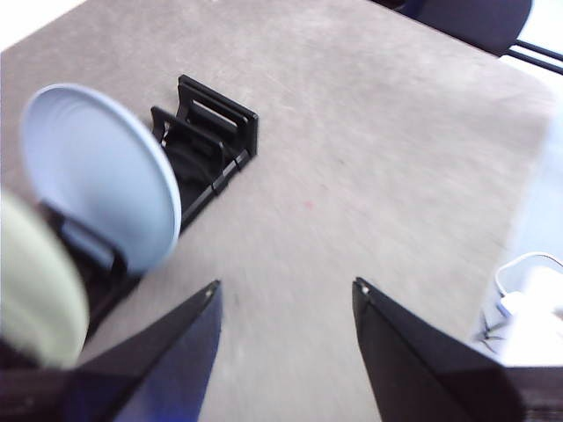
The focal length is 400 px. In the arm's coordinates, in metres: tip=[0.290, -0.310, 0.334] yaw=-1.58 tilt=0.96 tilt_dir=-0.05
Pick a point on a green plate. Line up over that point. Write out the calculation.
Green plate: at (35, 290)
Going straight down, the gripper lands at: (268, 419)
Gap right in the image ~ -0.216 m
Gap up in the image ~ 0.093 m
Image right, in the arm's axes = (cos(yaw), sin(yaw)) = (cos(-1.58), sin(-1.58)) = (-0.009, -1.000)
Image up, in the arm's axes = (-sin(yaw), cos(yaw)) = (1.000, -0.009)
Move = gap right * image right + gap up * image up = -0.216 * (-0.009, -1.000) + 0.093 * (1.000, -0.009) = (0.095, 0.215) m
New position = tip + move = (0.290, -0.310) + (0.095, 0.215) = (0.385, -0.095) m
Length of the move = sqrt(0.095**2 + 0.215**2) = 0.235 m
Lined up before the move (within 0.02 m)? 0.235 >= 0.02, so no
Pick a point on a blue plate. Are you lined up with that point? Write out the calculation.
Blue plate: at (102, 176)
Going straight down, the gripper lands at: (268, 419)
Gap right in the image ~ -0.178 m
Gap up in the image ~ 0.207 m
Image right, in the arm's axes = (cos(yaw), sin(yaw)) = (cos(-1.58), sin(-1.58)) = (-0.009, -1.000)
Image up, in the arm's axes = (-sin(yaw), cos(yaw)) = (1.000, -0.009)
Move = gap right * image right + gap up * image up = -0.178 * (-0.009, -1.000) + 0.207 * (1.000, -0.009) = (0.209, 0.176) m
New position = tip + move = (0.290, -0.310) + (0.209, 0.176) = (0.499, -0.134) m
Length of the move = sqrt(0.209**2 + 0.176**2) = 0.273 m
Lined up (within 0.02 m)? 0.273 >= 0.02, so no
